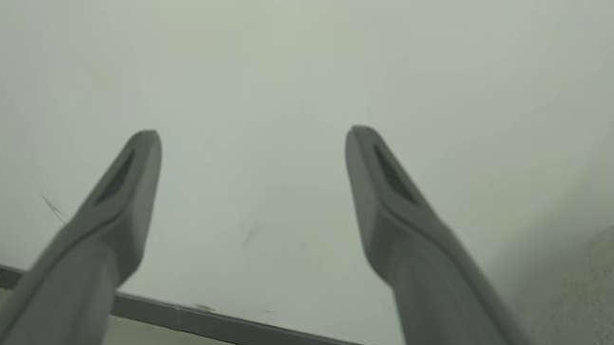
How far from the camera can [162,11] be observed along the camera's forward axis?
1.252 ft

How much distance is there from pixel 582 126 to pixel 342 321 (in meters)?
0.314

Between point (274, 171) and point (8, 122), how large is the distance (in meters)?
0.308

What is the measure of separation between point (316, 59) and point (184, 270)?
1.031ft

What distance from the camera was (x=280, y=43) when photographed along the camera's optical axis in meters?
0.384

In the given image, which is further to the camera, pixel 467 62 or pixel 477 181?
pixel 477 181

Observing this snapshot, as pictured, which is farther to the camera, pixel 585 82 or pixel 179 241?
pixel 179 241

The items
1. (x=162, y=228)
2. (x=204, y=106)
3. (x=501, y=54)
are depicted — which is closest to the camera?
(x=501, y=54)

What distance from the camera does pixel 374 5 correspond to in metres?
0.357

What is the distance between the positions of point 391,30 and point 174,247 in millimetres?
343

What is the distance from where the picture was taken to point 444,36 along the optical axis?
1.195 feet

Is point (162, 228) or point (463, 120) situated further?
point (162, 228)

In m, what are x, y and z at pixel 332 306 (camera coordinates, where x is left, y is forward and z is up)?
(-0.026, 0.546, -0.148)

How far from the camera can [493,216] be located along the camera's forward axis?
44.5cm

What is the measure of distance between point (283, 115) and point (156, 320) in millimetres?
359

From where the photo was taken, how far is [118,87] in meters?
0.432

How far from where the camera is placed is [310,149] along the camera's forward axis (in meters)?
0.437

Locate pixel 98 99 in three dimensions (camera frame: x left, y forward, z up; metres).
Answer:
(0.210, 0.443, 0.072)

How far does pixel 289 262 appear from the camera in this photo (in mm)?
522

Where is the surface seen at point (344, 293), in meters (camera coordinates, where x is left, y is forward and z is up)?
(-0.038, 0.531, -0.129)

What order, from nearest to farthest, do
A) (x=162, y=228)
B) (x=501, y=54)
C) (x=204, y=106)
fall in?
(x=501, y=54) < (x=204, y=106) < (x=162, y=228)

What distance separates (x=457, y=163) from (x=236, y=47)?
211mm

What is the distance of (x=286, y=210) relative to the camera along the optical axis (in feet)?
1.580
